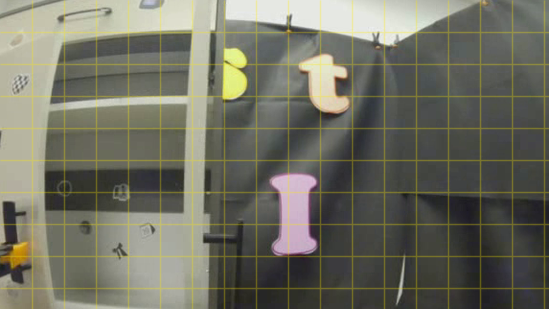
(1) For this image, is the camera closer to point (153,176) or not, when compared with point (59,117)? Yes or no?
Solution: no
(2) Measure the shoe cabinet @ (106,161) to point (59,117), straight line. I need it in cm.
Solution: Somewhere around 29.7 cm.
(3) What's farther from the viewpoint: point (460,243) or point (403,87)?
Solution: Point (403,87) is further.
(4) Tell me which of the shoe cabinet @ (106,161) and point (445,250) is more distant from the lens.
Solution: It's point (445,250).
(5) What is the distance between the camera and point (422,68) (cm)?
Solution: Somewhere near 109.8 cm.
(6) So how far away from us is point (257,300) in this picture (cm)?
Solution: Point (257,300) sits about 100.4 cm away.
